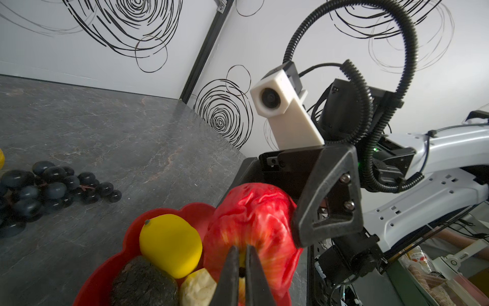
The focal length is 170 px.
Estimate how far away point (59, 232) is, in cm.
20.6
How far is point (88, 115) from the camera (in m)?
0.38
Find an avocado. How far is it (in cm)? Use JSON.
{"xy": [144, 285], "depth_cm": 15.8}
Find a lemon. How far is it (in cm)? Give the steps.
Position in the image: (170, 245)
Endpoints: (144, 224), (198, 263)
Size in the image = sqrt((198 - 144)^2 + (263 - 224)^2) = 67 px
Real size: about 8.0 cm
Depth = focal length * real size / size in the image = 170 * 8.0 / 67 = 20.3 cm
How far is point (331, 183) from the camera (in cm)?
12.3
